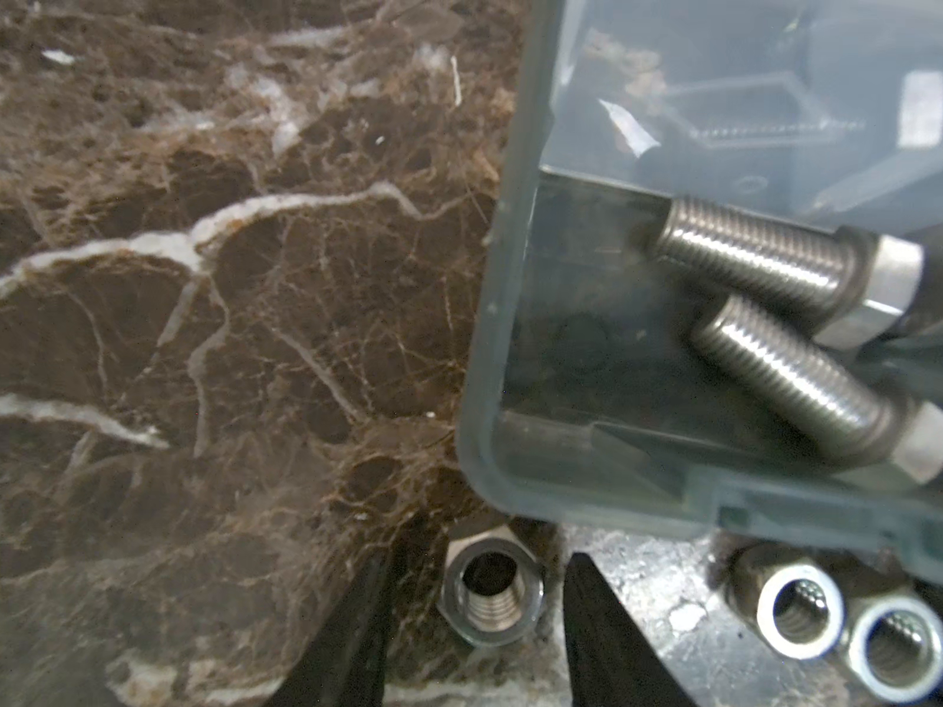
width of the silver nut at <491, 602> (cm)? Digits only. 2.6
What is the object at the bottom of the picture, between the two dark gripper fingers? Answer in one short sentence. It is a metal hex nut.
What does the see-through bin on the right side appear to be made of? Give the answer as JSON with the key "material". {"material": "plastic"}
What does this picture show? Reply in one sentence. A gripper's two dark fingers are positioned around a metal hex nut on a brown, white-veined surface, beside a translucent plastic bin holding bolts, with two more nuts at the lower right.
